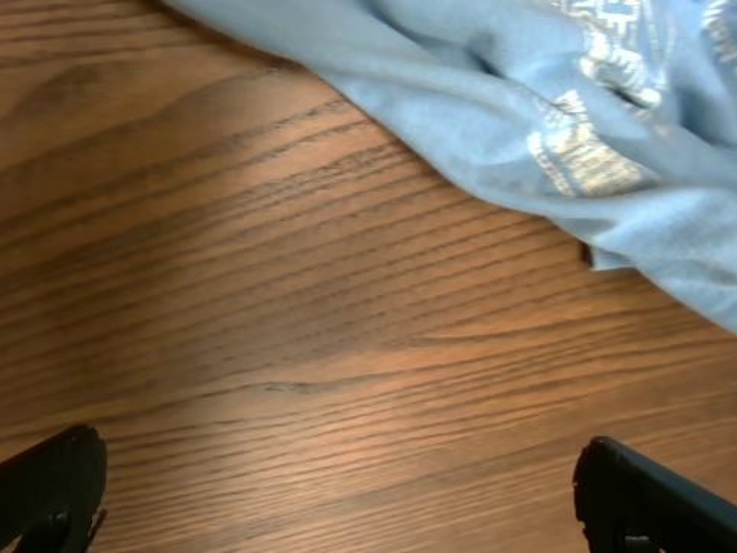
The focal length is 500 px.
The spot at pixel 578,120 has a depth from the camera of 19 cm.
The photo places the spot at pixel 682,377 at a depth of 26 cm.
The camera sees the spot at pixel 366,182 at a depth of 19 cm.
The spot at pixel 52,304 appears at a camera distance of 17 cm.
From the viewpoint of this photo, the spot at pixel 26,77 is 15 cm away.
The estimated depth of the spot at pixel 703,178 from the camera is 20 cm.
